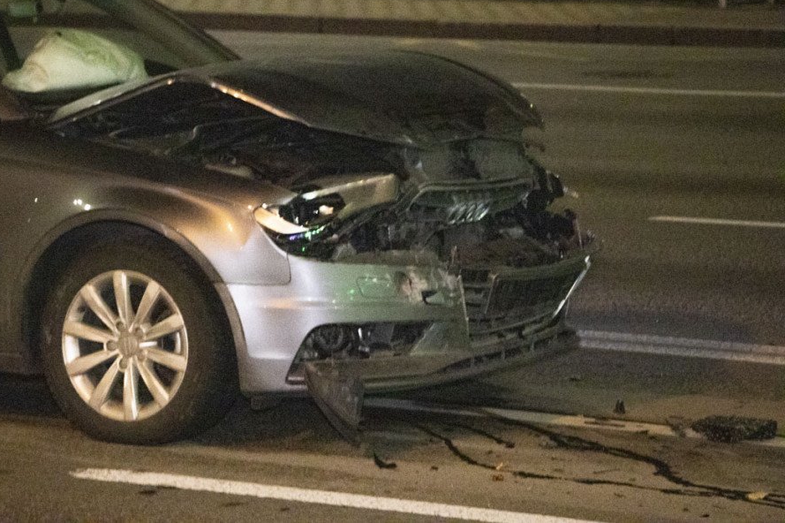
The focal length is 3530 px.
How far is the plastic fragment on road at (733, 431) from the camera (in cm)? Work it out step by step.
Endpoints: (689, 428), (777, 428)
Physical size ≈ 30.8 cm
Size in pixels = 777 - 689 = 88 px
Distance from the camera = focal length · physical size / size in pixels = 3530 · 30.8 / 88 = 1235.5 cm
